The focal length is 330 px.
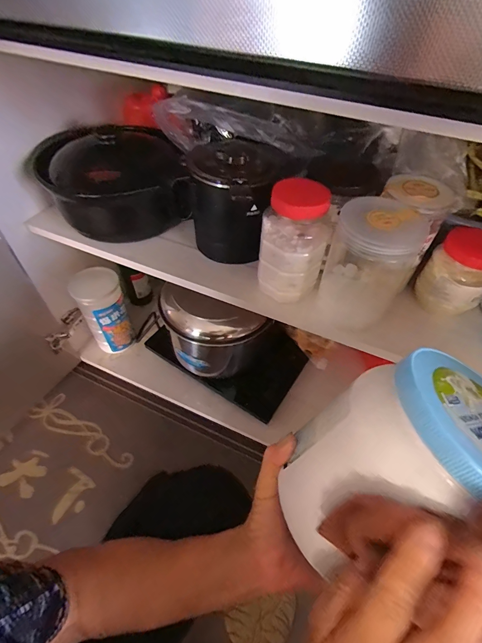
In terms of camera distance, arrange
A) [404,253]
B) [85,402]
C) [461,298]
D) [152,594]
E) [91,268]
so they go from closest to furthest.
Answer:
[152,594] → [404,253] → [461,298] → [91,268] → [85,402]

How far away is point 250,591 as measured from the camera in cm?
26.9

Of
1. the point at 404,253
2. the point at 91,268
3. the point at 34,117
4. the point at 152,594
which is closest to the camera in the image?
the point at 152,594

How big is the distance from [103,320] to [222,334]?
287 mm

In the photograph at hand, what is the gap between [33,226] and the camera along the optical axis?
0.603 meters

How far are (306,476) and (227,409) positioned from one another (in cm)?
52.3

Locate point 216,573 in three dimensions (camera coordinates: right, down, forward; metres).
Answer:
(-0.020, 0.210, 0.273)

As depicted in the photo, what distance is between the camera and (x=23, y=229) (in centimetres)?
58.9

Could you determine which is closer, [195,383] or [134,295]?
[195,383]

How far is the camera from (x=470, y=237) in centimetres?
41.8

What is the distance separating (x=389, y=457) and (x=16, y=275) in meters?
0.699

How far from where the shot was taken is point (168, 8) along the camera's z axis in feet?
2.103

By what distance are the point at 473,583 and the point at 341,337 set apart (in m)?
0.318

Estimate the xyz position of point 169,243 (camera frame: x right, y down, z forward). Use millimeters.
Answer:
(-125, -137, 578)

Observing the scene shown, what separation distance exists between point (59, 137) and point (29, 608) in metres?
0.652

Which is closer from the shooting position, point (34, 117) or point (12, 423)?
point (34, 117)

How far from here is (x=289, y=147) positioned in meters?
0.511

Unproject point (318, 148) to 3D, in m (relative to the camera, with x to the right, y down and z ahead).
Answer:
(0.124, -0.277, 0.532)

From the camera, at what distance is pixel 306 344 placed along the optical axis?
775 mm

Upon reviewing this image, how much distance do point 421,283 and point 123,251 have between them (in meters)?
0.475

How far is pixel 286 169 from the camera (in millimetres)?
506

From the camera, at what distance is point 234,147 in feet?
1.630

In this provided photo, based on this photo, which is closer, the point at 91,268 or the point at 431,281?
the point at 431,281
